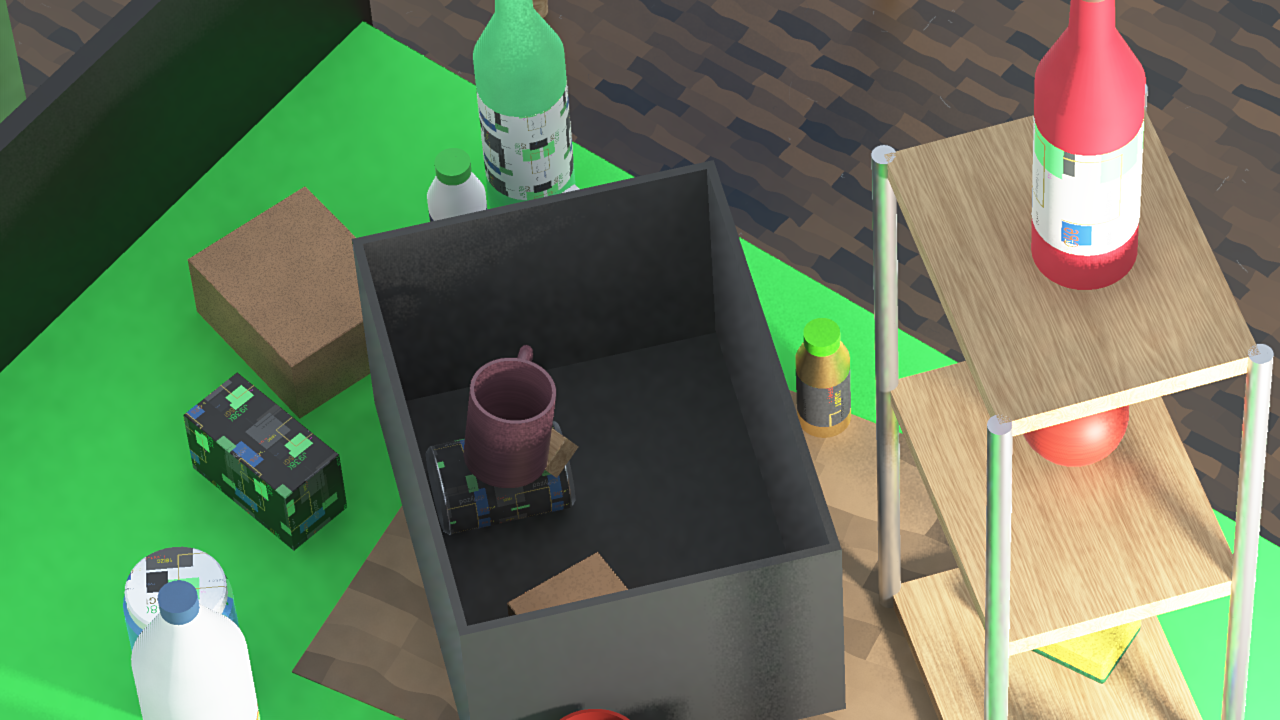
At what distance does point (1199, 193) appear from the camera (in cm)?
560.4

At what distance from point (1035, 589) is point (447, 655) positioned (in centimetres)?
53.0

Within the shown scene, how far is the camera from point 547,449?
430.8cm

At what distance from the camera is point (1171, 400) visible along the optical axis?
544.4cm

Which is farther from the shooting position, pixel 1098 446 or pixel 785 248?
pixel 785 248

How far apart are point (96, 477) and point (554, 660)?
0.522 metres

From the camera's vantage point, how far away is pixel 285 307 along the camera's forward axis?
14.722 ft

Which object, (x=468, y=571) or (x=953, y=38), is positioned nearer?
(x=468, y=571)

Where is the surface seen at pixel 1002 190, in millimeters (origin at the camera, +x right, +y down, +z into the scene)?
(261, -122, 3893)

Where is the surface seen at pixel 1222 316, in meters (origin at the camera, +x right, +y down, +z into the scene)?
(0.411, -0.031, 3.815)

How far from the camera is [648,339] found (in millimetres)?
4522

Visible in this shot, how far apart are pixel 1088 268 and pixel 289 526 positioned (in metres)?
0.862

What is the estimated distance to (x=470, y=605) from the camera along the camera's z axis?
4379mm

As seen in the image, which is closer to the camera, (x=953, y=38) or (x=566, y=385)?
(x=566, y=385)

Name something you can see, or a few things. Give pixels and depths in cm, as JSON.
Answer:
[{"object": "bottle", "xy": [823, 380], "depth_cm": 440.6}]

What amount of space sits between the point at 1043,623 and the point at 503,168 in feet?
2.584

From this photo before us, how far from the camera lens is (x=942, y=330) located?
18.079ft

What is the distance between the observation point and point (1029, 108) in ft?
18.645
